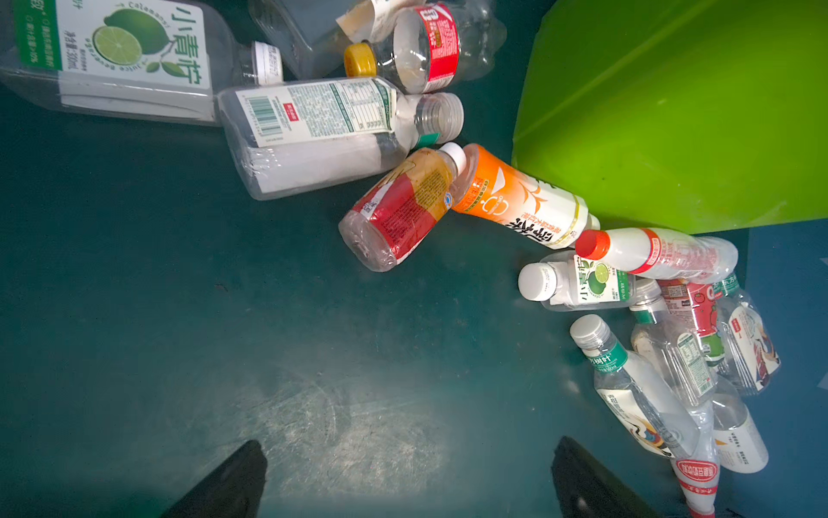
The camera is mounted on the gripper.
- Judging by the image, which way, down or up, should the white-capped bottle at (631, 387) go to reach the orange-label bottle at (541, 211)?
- up
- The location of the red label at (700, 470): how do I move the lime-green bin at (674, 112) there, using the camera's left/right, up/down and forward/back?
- 8.3 inches to the right, 14.3 inches down, 7.4 inches forward
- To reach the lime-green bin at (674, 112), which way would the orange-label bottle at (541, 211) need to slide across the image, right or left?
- right
